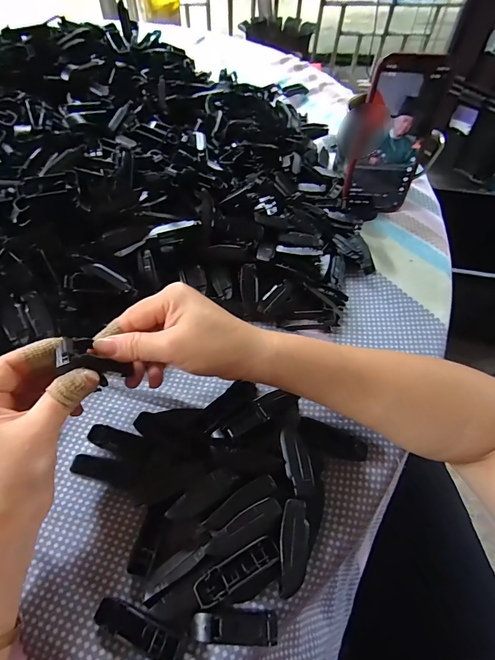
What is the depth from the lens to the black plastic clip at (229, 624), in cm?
23.2
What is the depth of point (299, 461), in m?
0.261
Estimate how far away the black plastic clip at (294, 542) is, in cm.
23.3
